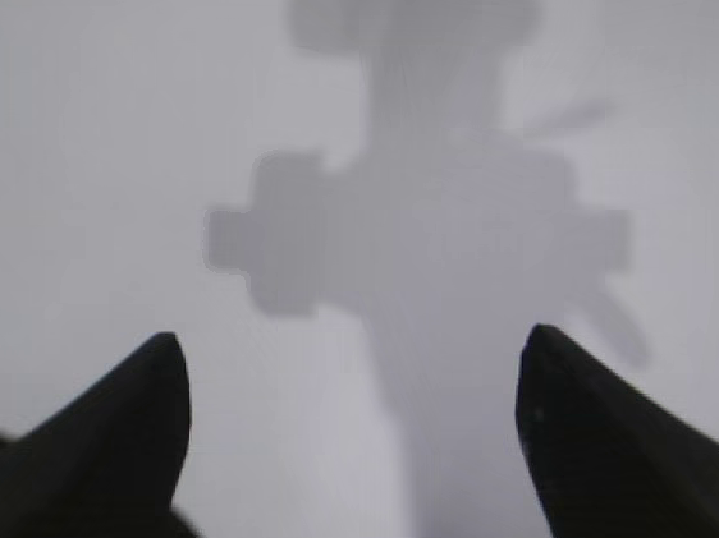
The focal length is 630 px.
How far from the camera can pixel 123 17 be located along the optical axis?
0.196m

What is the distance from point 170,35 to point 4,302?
0.098 m

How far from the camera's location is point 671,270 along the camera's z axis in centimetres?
20.0

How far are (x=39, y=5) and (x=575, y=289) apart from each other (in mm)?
191

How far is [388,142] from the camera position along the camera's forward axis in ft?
0.650

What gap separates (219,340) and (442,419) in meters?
0.075

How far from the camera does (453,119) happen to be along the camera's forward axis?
19.8cm

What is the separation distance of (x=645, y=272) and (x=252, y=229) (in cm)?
12.5

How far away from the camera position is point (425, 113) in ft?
0.650

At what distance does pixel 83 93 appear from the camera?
0.644 ft

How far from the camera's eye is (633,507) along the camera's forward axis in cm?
7.7

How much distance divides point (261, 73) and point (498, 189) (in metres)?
0.084

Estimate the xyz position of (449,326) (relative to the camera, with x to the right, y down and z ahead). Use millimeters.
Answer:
(29, 18, 200)

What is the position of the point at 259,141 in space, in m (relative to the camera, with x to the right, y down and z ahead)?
(-0.032, -0.041, 0.198)

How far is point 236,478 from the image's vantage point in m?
0.200

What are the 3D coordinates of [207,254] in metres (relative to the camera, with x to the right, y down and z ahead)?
(-0.048, -0.004, 0.198)

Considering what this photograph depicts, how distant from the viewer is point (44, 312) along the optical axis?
0.649 ft

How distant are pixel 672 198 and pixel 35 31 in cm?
20.7
